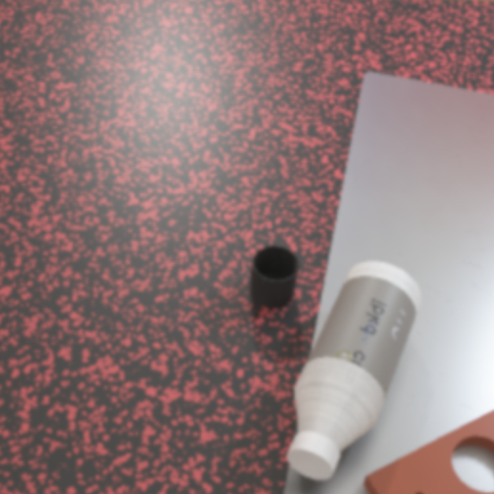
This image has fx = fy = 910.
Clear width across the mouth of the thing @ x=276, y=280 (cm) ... 3.3
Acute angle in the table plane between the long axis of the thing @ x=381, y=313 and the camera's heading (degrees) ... 20
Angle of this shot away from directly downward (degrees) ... 42
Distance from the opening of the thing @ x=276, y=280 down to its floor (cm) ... 3.0
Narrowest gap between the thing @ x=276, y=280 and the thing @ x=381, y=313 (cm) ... 3.4
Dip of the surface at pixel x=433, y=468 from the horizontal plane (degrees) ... 0
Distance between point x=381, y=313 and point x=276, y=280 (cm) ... 8.5
